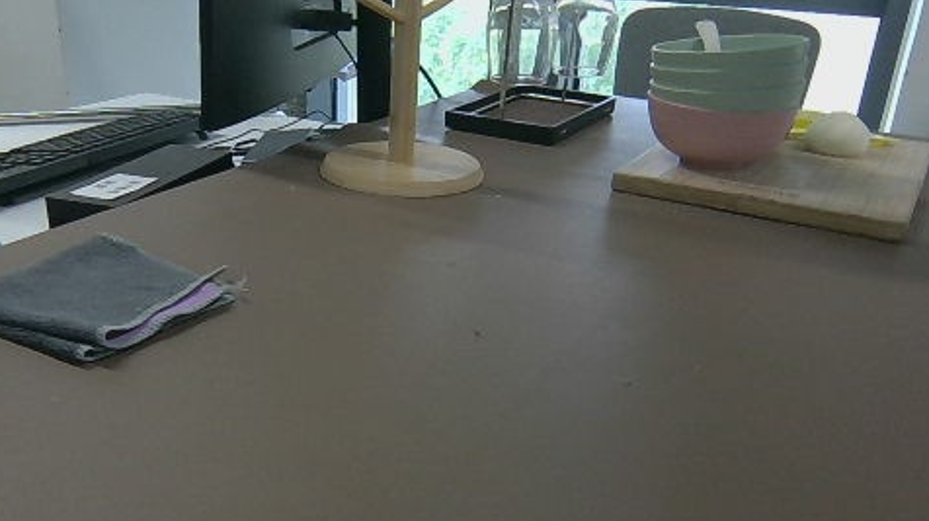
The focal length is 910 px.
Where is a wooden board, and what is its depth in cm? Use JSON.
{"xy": [869, 194], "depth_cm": 77.0}
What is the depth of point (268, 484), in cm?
39.2
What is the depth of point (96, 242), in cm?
60.3
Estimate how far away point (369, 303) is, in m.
0.57
